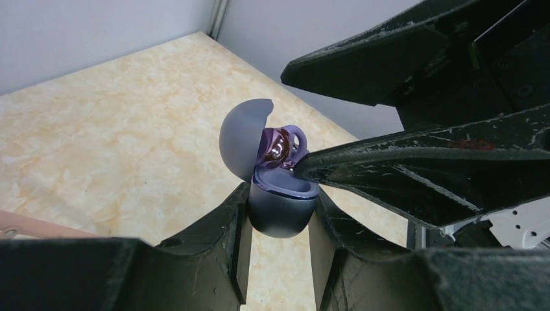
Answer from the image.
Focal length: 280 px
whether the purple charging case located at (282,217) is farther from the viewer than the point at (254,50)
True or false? False
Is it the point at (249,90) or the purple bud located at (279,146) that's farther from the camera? The point at (249,90)
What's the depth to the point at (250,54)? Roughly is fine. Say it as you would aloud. Eighty-three centimetres
